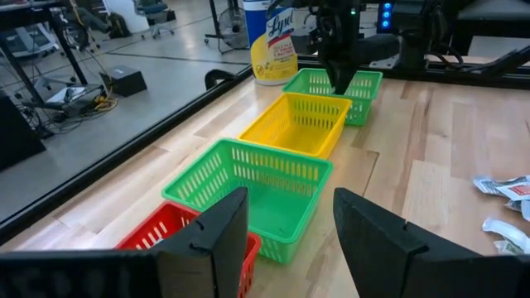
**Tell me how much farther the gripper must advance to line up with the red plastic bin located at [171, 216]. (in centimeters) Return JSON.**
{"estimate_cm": 13.1}

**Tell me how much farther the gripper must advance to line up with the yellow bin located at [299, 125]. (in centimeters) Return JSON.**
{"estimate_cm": 34.5}

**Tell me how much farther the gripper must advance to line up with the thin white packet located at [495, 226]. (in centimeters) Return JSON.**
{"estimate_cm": 12.7}

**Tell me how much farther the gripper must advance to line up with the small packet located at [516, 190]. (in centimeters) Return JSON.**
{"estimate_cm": 15.9}

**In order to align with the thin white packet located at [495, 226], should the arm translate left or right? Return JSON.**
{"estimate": "right"}

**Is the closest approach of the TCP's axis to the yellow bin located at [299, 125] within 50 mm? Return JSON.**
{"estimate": false}

